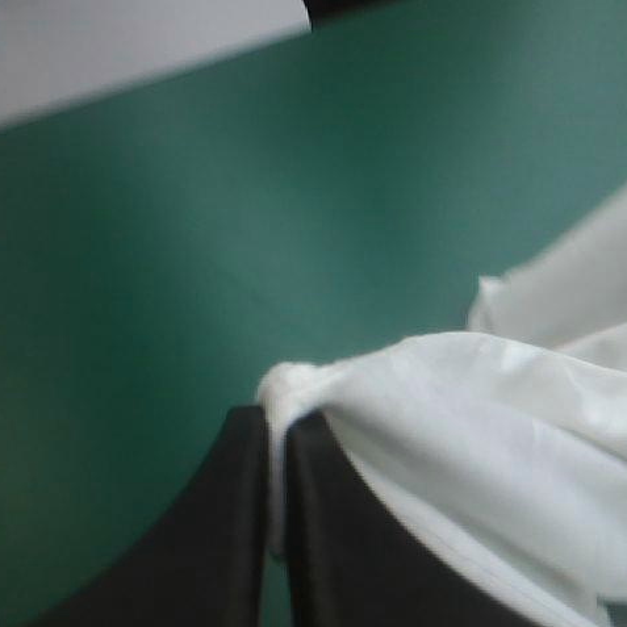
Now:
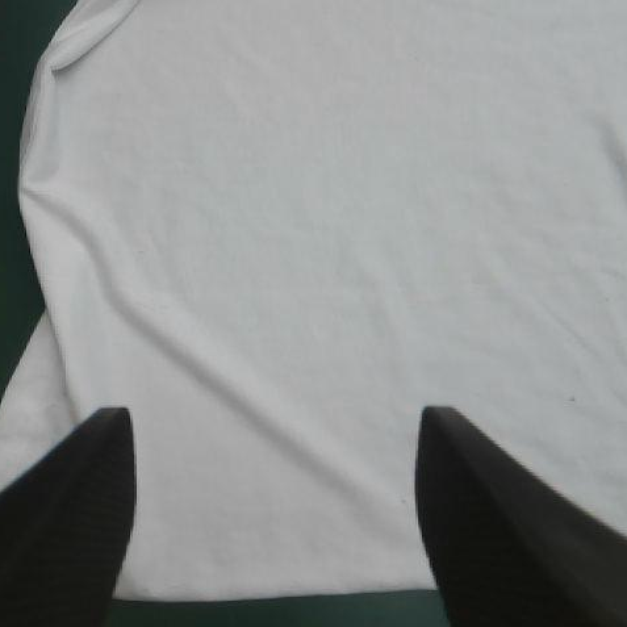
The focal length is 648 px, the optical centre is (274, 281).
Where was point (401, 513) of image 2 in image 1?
out of view
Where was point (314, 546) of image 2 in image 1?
out of view
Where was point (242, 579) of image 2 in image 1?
out of view
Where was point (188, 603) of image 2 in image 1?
out of view
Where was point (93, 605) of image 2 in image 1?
on the gripper
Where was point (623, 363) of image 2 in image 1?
out of view
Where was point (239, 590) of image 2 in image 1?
out of view
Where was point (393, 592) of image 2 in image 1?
out of view
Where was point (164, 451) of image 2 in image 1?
out of view
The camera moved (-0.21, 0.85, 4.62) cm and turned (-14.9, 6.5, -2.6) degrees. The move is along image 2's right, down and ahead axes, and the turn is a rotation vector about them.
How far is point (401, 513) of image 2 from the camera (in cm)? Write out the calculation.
Same point in image 1: out of view, so can't triangulate
Depth: about 32.3 cm
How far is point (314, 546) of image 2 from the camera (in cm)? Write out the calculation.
Same point in image 1: out of view, so can't triangulate
Depth: about 31.9 cm
